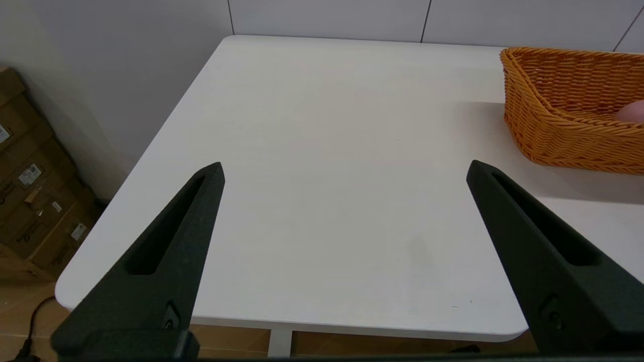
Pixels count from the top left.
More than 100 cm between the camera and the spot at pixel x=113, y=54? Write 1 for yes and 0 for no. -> 0
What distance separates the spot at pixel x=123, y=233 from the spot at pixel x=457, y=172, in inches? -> Roughly 14.7 in.
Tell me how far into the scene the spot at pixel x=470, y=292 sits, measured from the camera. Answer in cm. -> Roughly 28.8 cm.
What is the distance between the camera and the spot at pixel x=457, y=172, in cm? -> Roughly 39.6 cm.
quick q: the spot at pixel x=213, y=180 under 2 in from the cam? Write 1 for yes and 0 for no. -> 0
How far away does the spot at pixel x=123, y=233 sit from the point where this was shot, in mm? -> Roughly 315 mm.
